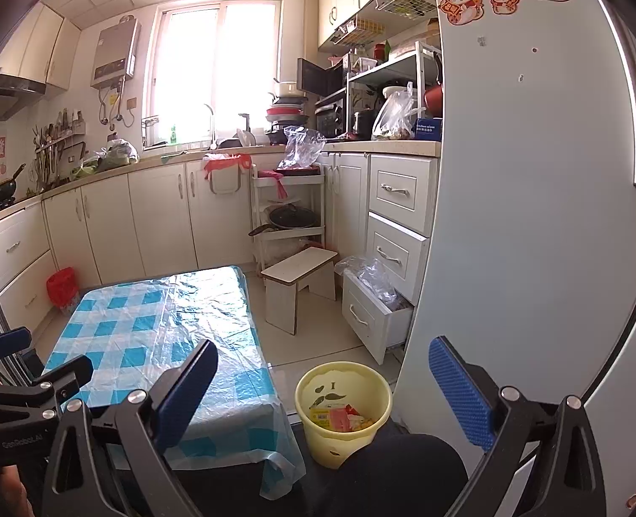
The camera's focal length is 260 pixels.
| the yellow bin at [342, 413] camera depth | 0.615 metres. |
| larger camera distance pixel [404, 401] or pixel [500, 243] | Pixel [404, 401]. |
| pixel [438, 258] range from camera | 0.447 metres. |
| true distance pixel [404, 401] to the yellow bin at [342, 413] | 0.171 metres. |
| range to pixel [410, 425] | 0.557 metres. |
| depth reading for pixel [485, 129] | 0.296 metres. |
